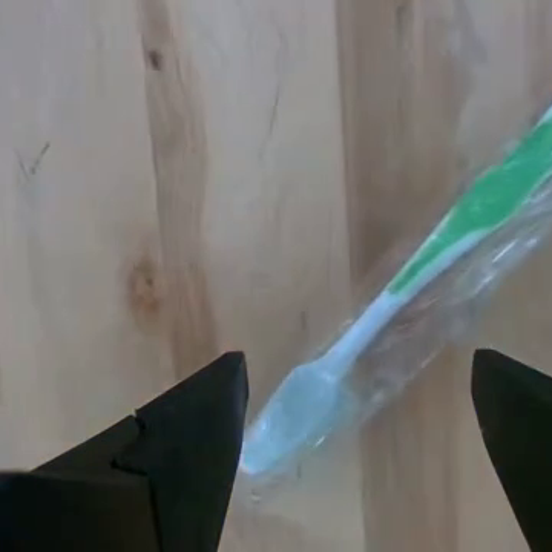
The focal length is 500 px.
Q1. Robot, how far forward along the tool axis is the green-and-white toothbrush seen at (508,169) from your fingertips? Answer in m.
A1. Approximately 0.024m

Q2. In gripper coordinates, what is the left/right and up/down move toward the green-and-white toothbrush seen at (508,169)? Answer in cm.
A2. 3.7cm right, 4.0cm up

